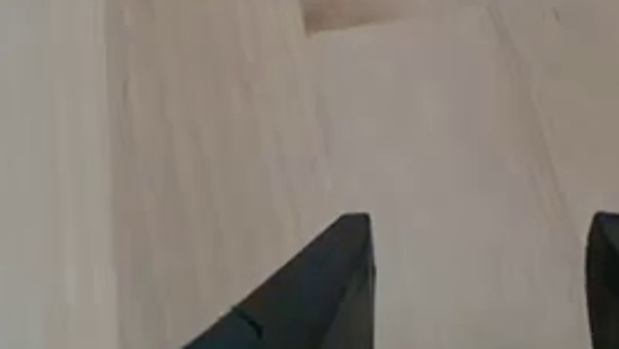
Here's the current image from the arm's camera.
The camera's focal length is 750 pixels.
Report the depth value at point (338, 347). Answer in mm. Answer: 75 mm.
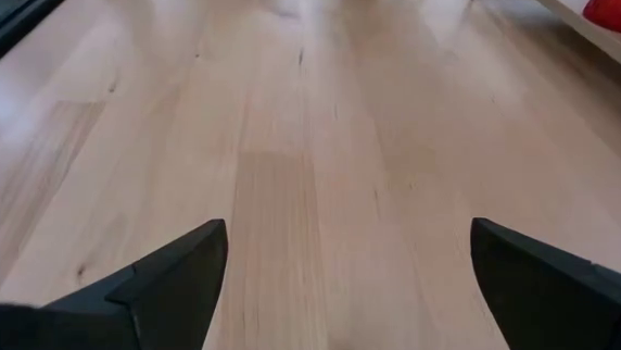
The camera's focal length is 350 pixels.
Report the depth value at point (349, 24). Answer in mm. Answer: 372 mm.
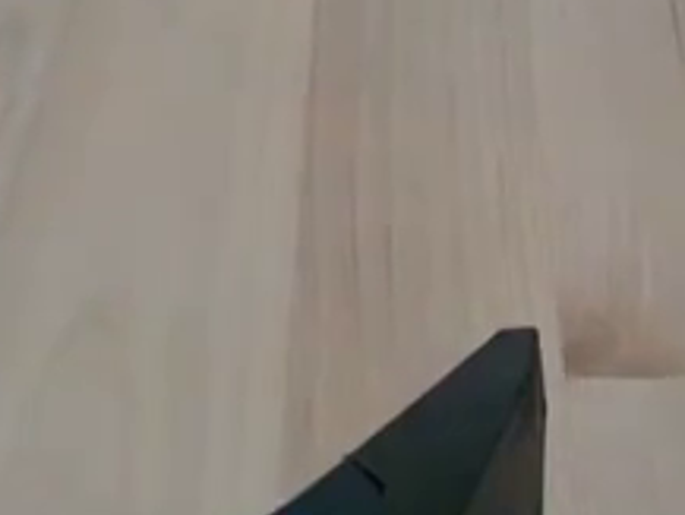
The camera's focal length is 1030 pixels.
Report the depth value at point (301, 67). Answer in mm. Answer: 214 mm.
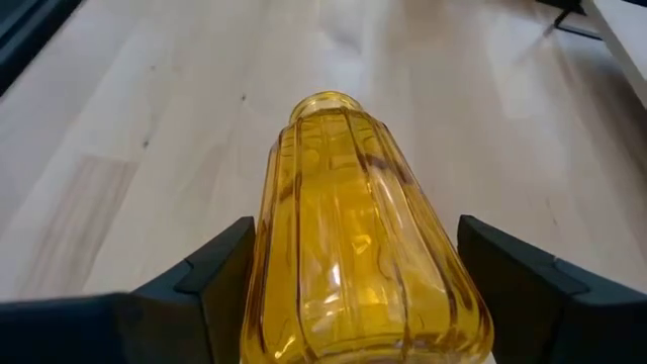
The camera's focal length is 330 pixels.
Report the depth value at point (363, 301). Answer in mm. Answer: 66 mm.
